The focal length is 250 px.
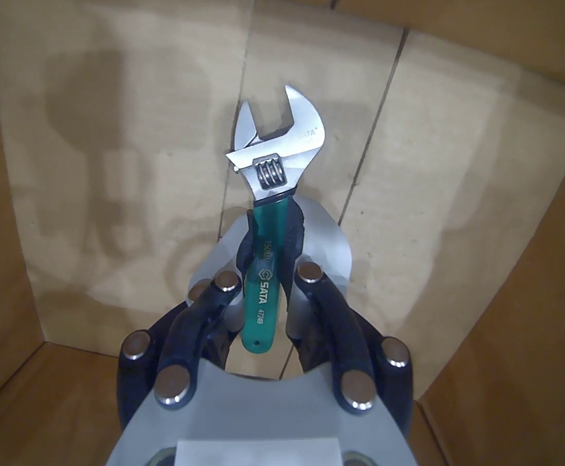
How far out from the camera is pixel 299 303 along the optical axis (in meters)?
0.087

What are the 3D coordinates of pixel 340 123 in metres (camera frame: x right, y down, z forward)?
(0.027, -0.051, 0.113)

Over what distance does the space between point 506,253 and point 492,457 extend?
0.366 ft

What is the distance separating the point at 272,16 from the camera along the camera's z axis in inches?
3.66

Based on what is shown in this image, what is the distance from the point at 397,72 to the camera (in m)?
0.104

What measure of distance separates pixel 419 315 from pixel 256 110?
0.160m

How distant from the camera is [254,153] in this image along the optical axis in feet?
0.361

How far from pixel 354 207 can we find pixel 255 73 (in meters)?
0.080

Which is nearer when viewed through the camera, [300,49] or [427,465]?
[300,49]

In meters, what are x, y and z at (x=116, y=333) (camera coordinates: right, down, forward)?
(-0.114, 0.069, 0.164)

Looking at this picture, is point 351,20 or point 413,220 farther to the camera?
point 413,220

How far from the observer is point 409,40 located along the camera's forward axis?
9.9 cm

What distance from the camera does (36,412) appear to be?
124 mm

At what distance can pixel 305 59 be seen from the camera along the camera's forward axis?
0.101 meters

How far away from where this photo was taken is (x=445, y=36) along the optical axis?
0.320ft

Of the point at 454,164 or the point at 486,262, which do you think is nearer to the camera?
the point at 454,164

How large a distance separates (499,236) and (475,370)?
82 mm
